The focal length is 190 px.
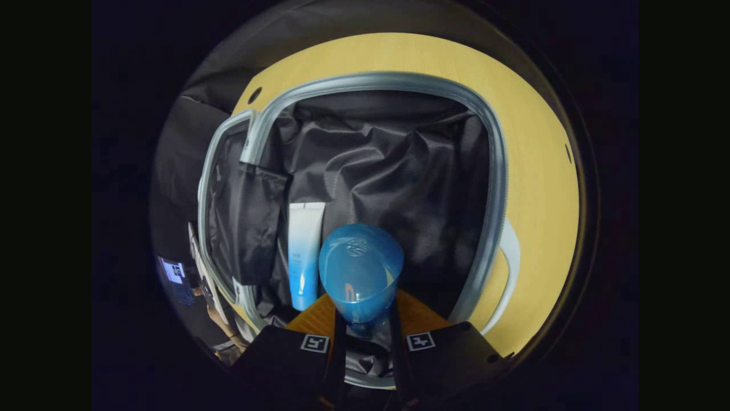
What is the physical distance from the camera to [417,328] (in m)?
0.080

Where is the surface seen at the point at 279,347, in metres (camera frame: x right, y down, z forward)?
(-0.037, 0.064, 0.059)

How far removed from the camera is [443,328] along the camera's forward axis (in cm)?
7.1

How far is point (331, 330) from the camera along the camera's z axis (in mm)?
82

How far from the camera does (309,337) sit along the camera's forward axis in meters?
0.071

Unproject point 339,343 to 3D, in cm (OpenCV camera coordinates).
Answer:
(-1.2, 6.7, 7.3)

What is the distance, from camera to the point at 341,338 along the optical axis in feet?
0.256

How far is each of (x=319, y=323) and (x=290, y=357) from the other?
0.111ft

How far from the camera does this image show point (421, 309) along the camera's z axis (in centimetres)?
9.8

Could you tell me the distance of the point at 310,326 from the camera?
0.276 ft

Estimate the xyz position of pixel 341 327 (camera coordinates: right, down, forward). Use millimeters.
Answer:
(-11, 65, 87)

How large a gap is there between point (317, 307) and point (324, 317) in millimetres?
13

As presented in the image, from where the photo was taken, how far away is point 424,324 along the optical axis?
8.3 cm

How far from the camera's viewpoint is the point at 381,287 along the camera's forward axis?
0.071 meters
